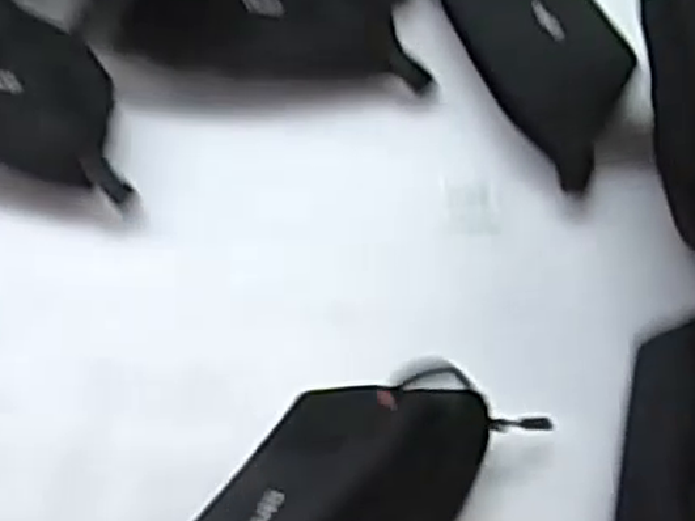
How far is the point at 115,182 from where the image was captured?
0.674 meters

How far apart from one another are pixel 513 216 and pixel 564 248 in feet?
0.132

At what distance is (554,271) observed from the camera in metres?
0.654

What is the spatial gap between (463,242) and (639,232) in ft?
0.375

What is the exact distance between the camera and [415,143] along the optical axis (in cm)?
70.0

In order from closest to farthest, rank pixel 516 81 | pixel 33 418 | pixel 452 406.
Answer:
pixel 452 406
pixel 33 418
pixel 516 81

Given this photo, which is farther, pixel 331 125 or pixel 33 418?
pixel 331 125

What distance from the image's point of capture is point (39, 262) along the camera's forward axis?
2.169 ft

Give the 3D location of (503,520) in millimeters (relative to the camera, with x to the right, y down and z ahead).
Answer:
(91, 151, 591)

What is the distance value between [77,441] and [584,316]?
31.7 centimetres

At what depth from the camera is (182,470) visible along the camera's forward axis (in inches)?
24.60

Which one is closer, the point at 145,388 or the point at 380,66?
the point at 145,388

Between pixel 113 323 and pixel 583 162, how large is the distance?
12.65 inches

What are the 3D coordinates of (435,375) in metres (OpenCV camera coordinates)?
(0.048, 0.062, 0.554)

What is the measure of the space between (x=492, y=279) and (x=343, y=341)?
4.09 inches

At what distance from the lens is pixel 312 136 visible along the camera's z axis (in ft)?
2.309

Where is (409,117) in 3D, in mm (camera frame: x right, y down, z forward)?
(43, -99, 709)

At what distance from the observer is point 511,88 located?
0.702 m

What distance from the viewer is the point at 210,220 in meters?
0.679

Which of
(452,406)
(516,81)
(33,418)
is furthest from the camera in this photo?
(516,81)

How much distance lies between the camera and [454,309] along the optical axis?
0.654 metres

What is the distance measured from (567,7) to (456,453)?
0.332 meters

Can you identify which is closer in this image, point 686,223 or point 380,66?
point 686,223
